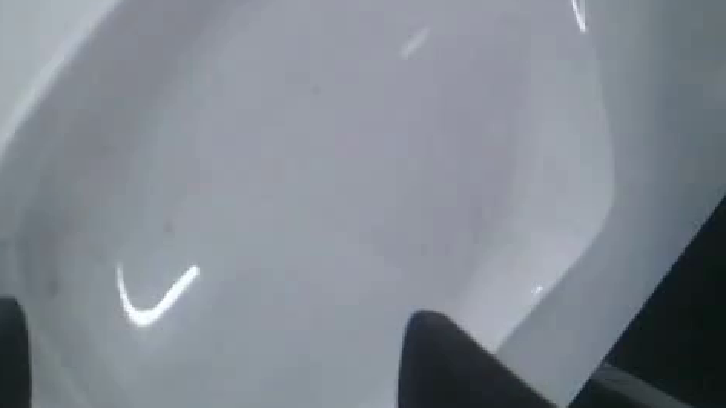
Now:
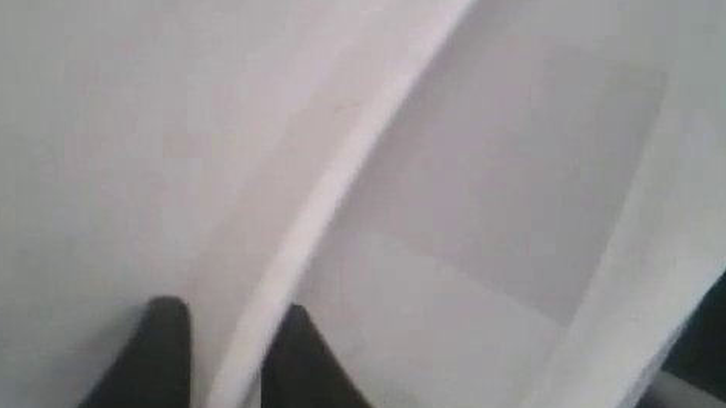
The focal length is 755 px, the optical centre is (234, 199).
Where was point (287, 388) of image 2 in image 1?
on the gripper
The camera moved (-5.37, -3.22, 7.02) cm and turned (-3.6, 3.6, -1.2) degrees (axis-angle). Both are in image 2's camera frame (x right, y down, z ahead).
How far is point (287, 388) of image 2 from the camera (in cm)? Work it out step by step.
In image 1: it moves with the camera, so can't triangulate
Depth ~ 9.9 cm
